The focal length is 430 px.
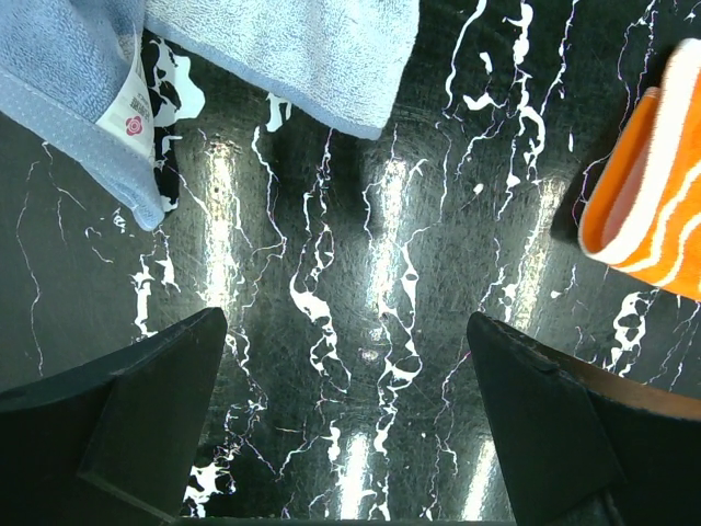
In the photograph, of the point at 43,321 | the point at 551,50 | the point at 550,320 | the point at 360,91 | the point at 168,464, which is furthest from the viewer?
the point at 550,320

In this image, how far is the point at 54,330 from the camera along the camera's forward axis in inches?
10.00

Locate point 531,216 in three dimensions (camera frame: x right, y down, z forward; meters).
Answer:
(0.109, -0.031, 0.258)

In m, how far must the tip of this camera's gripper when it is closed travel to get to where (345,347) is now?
0.131

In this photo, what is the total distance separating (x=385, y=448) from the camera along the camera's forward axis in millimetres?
305

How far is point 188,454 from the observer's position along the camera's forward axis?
0.387 ft

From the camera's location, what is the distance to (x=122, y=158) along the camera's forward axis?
191 mm

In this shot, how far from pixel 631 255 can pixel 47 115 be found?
0.975 ft

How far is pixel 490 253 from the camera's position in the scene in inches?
10.39

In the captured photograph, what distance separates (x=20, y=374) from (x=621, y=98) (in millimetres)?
395

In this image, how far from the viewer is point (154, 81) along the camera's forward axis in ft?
0.712

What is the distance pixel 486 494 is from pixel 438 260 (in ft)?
0.652

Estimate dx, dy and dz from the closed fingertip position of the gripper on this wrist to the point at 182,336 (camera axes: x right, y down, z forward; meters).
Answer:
(-0.043, -0.001, -0.037)

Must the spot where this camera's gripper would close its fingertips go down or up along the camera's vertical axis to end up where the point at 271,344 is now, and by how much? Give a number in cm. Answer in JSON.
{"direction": "down", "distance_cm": 3.0}

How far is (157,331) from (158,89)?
139mm

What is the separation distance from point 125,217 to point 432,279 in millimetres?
182

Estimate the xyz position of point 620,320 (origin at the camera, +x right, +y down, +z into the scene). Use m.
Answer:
(0.183, 0.036, 0.288)

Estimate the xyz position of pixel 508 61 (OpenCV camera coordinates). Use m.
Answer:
(0.085, -0.111, 0.230)

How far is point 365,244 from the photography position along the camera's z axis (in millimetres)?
255

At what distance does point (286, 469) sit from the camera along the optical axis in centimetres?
30.3

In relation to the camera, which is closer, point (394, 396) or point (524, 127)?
point (524, 127)

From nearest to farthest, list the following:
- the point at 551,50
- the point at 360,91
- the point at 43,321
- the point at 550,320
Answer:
the point at 360,91 → the point at 551,50 → the point at 43,321 → the point at 550,320

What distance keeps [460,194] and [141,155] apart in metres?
0.171

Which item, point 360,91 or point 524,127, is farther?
point 524,127

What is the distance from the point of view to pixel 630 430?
2.53 inches

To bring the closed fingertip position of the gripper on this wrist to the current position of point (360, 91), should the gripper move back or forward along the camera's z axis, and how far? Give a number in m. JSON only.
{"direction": "forward", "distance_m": 0.052}

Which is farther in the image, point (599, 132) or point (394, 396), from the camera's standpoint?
point (394, 396)
